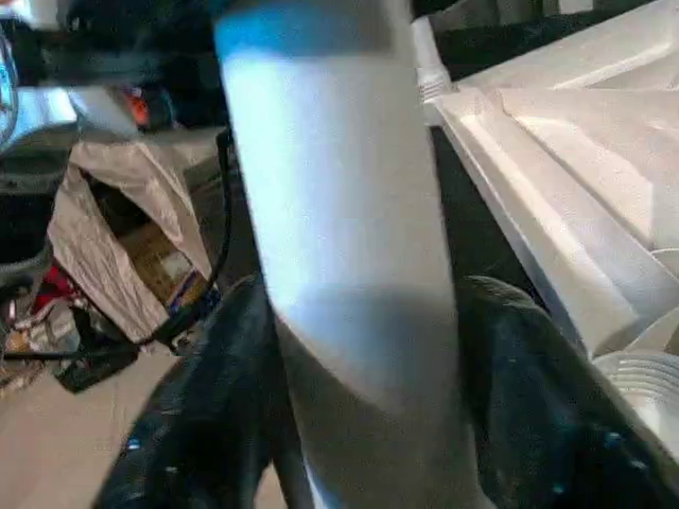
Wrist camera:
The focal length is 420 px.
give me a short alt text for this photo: a pale cylinder between two shiny black gripper fingers, with white molded pieces on the right and clutter on the left.
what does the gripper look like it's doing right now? it seems to be gripping or closing in on a pale cylinder between its two dark fingers.
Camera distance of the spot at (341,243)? I'd say 7.5 cm.
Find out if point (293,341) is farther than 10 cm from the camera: No.
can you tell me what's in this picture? a whitish cylinder stands up close between two dark, glossy fingers, with white plastic-looking parts to the right and a messy pile of stuff, including a crinkled light-colored bag or sheet, off to the left.
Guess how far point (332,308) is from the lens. I'd say 7.7 cm.
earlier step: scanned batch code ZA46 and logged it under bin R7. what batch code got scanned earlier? the batch code was ZA46.
